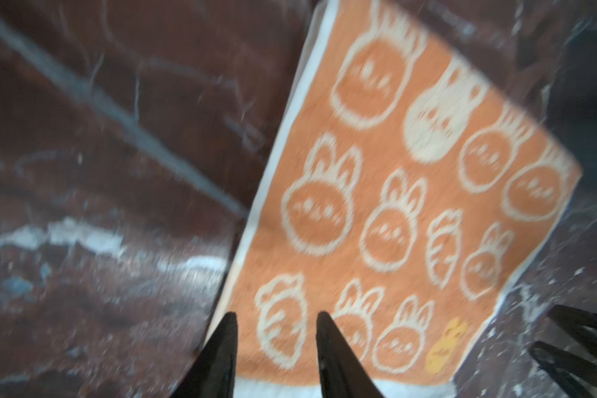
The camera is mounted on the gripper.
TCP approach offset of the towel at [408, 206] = 78 millimetres
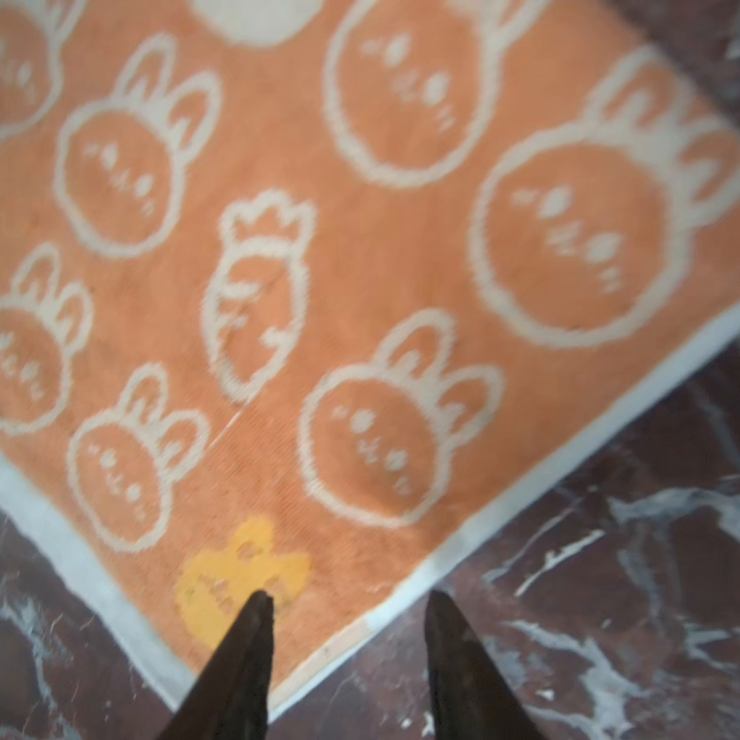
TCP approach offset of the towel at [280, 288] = 72 millimetres
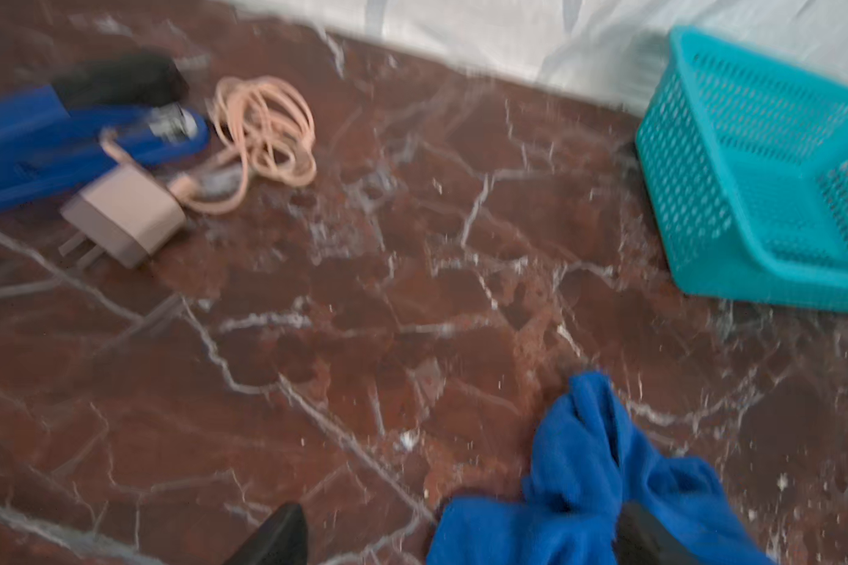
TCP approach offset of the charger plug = 176 millimetres
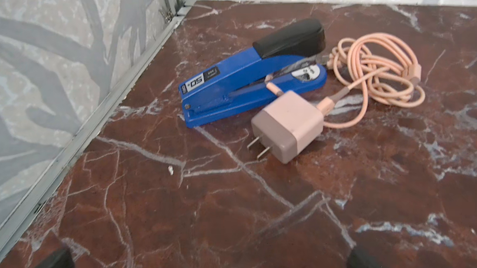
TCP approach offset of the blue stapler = 181 millimetres
